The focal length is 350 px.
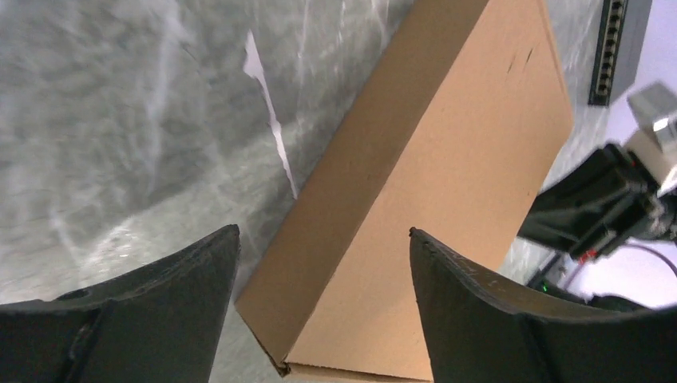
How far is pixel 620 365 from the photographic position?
4.3cm

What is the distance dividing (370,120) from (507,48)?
0.10 metres

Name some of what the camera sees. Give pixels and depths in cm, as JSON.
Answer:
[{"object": "paper box", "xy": [447, 183], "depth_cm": 20.6}]

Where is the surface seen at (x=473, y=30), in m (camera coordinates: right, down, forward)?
(0.073, -0.087, 0.183)

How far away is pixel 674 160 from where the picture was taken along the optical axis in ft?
0.86

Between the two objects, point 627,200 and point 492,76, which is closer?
point 492,76

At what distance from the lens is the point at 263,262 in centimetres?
20.8

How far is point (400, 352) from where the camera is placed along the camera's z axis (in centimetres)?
22.5

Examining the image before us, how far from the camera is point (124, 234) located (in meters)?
0.16

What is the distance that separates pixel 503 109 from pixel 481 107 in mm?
28

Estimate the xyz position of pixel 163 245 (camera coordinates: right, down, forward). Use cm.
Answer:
(-8.7, 2.6, 17.2)

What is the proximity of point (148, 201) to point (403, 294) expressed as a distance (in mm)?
148

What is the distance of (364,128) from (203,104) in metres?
0.09

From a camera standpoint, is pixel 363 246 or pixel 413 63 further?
pixel 413 63

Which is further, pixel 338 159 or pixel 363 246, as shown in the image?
pixel 338 159

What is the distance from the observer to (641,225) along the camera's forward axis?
0.942 ft

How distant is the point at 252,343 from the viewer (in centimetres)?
22.7

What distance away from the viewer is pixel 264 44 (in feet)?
0.57
